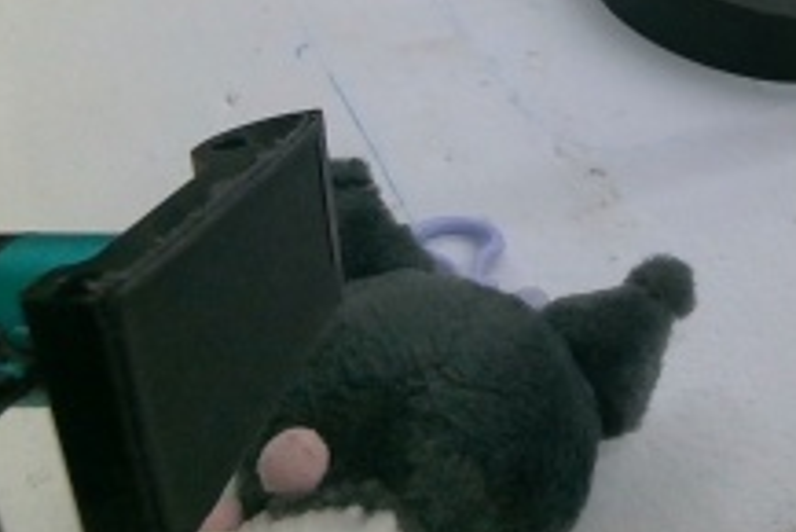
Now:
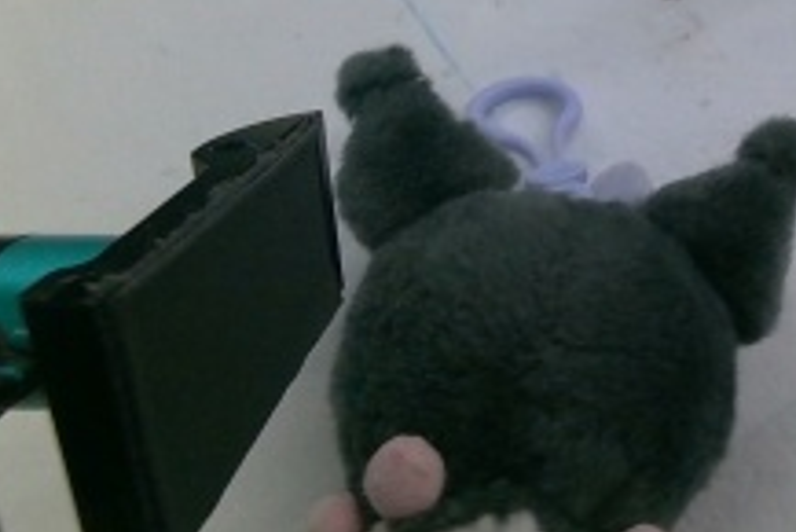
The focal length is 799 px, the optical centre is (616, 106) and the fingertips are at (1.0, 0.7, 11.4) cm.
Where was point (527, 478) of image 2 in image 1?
[396, 484]
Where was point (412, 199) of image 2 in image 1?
[346, 271]
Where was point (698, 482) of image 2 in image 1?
out of view
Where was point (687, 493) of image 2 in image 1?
out of view
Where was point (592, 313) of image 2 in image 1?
[476, 360]
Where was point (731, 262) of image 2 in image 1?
[605, 360]
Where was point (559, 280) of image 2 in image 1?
[454, 332]
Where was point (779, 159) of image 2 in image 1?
[658, 285]
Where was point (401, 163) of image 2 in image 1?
[342, 244]
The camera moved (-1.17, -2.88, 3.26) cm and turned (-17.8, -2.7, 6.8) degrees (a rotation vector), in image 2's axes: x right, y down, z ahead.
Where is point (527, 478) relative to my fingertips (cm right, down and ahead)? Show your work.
Match in image 1: (396, 484)
Lens distortion: small
With the camera's turn undone = (396, 484) rotated by (17.8, 2.7, -6.8) degrees = (482, 228)
Disparity in y = 228 − 478 = -250 px
Pixels from centre = 228 − 106 = 122 px
Depth = (focal length × move down − pixels from centre × move ahead) ÷ disparity = (799 × (-2.88) − 122 × 3.26) ÷ (-250) = (-2301.12 − 397.72) ÷ (-250) = -2698.84 ÷ (-250) = 10.8 cm
Right of the camera = (x − centre x) × depth ÷ focal length = (527 − 616) × 10.8 ÷ 799 = -1.2 cm
Down from the camera = (y − centre y) × depth ÷ focal length = (478 − 106) × 10.8 ÷ 799 = 5.0 cm
Offset = (right, down, depth) − fingertips = (-1.2, 5.0, 10.8) − (1.0, 0.7, 11.4) = (-2.2, 4.3, -0.6) cm
Is that point where the fingertips would close? no
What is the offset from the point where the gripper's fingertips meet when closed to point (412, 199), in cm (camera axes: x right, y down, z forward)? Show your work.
Match in image 1: (346, 271)
Lens distortion: small
With the camera's turn undone = (346, 271) rotated by (17.8, 2.7, -6.8) degrees = (399, 48)
Disparity in y = 48 − 199 = -151 px
Pixels from centre = 48 − 106 = -58 px
Depth = (focal length × move down − pixels from centre × move ahead) ÷ disparity = (799 × (-2.88) − (-58) × 3.26) ÷ (-151) = (-2301.12 − (-189.08)) ÷ (-151) = -2112.04 ÷ (-151) = 14.0 cm
Right of the camera = (x − centre x) × depth ÷ focal length = (412 − 616) × 14.0 ÷ 799 = -3.6 cm
Down from the camera = (y − centre y) × depth ÷ focal length = (199 − 106) × 14.0 ÷ 799 = 1.6 cm
Offset = (right, down, depth) − fingertips = (-3.6, 1.6, 14.0) − (1.0, 0.7, 11.4) = (-4.6, 0.9, 2.6) cm
Is that point where the fingertips would close? no
